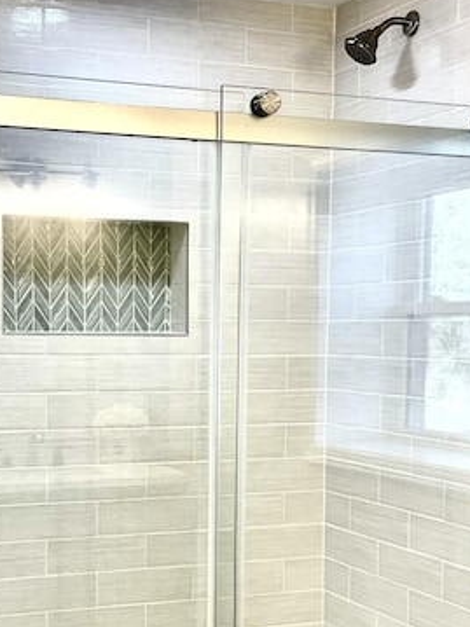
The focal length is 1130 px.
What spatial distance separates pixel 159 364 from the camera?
8.42 feet

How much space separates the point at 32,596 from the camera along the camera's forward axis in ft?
8.25

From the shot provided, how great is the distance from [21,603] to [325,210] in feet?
3.76

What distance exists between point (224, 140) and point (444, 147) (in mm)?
556

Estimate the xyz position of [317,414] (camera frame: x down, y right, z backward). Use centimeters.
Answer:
(24, 19, -270)

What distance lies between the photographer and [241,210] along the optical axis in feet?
8.41

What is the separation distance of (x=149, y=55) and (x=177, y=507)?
53.2 inches

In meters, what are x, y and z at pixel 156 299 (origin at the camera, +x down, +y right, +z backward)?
(-0.03, -0.18, -2.54)

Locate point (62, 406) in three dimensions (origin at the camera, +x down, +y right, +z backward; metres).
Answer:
(0.21, -0.39, -2.50)

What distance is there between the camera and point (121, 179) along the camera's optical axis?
8.22 feet

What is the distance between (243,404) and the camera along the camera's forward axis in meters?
2.59

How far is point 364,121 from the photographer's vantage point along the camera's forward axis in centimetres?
272

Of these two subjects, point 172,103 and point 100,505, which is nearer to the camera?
point 100,505

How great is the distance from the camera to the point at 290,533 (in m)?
2.68

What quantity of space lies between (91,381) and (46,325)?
6.4 inches

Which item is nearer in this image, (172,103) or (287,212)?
(287,212)

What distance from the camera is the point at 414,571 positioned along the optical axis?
281 cm

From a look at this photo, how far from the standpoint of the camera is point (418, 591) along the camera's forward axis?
9.19 feet

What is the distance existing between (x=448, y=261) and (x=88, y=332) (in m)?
0.89

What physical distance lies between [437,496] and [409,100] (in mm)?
1046
